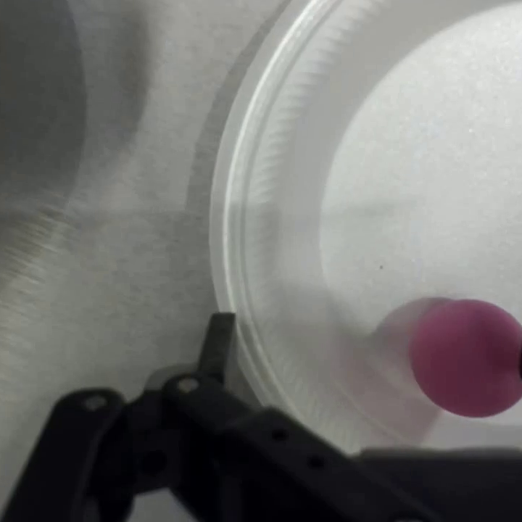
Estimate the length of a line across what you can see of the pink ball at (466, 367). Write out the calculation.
Real size ≈ 4.0 cm
Edges: (463, 299), (469, 416)
Apparent size = √((469 - 463)² + (416 - 299)²) = 117 px
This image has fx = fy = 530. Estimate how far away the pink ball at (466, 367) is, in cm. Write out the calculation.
Depth = focal length · real size / apparent size = 530 · 4.0 / 117 = 18.1 cm
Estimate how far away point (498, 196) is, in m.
0.196
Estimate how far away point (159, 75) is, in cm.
18.8
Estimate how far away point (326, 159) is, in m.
0.189
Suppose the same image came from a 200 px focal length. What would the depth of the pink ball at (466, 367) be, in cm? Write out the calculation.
Depth = focal length · real size / apparent size = 200 · 4.0 / 117 = 6.8 cm
